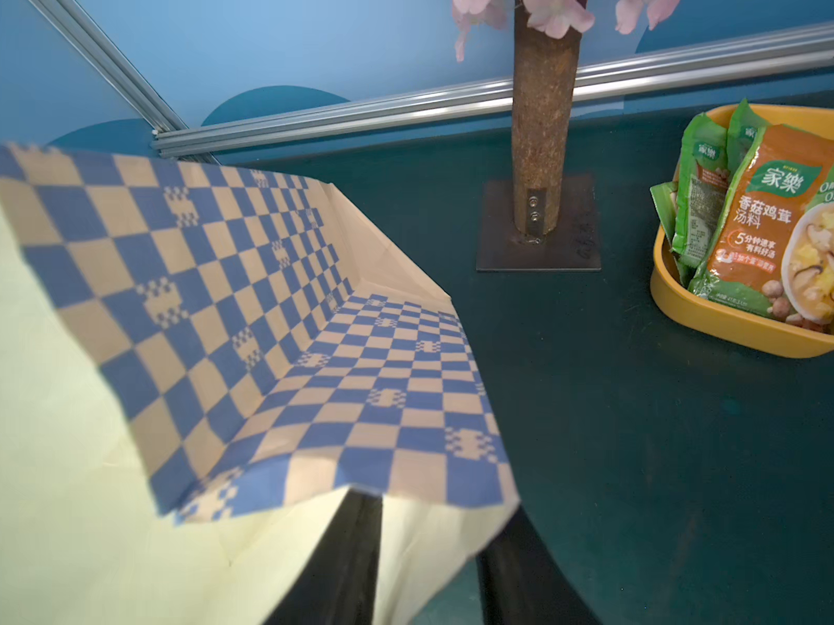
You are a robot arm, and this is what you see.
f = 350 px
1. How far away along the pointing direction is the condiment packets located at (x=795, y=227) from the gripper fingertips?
about 8.8 inches
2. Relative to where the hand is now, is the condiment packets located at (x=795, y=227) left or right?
right
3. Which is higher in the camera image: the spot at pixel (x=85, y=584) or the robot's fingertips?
the robot's fingertips
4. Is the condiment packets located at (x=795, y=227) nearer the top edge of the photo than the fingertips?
yes
